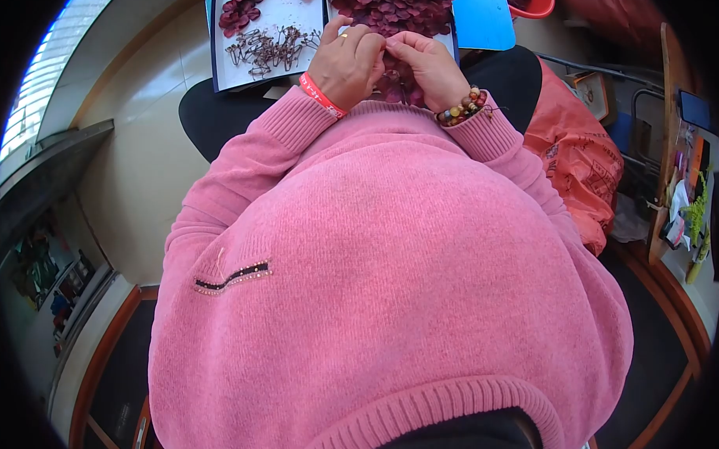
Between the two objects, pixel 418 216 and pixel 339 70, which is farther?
pixel 339 70

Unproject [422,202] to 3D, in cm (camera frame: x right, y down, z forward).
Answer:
(3.8, -1.3, 14.0)

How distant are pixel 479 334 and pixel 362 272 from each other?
0.07 m

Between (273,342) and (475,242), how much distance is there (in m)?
0.12

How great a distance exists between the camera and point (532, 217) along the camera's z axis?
0.14m

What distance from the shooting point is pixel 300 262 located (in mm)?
123

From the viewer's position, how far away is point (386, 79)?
0.799 feet

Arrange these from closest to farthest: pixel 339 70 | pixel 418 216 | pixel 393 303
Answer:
pixel 393 303 → pixel 418 216 → pixel 339 70

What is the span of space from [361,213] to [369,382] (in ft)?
0.30

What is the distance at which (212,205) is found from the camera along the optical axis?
0.23 m

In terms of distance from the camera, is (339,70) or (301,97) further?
(301,97)

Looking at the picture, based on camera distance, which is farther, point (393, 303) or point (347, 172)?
point (347, 172)

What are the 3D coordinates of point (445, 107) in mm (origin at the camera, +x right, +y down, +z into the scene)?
(93, -127, 225)

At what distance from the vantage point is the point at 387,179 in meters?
0.15

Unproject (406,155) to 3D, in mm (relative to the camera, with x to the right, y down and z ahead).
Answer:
(35, -51, 170)

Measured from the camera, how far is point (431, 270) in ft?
0.38

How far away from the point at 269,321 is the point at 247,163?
179 mm

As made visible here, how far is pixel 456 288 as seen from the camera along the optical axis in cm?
12.1

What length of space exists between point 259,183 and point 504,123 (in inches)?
11.10

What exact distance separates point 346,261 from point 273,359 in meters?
0.07

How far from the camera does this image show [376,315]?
0.359 ft

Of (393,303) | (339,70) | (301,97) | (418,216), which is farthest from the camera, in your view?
(301,97)

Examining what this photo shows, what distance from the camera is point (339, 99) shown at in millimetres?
226
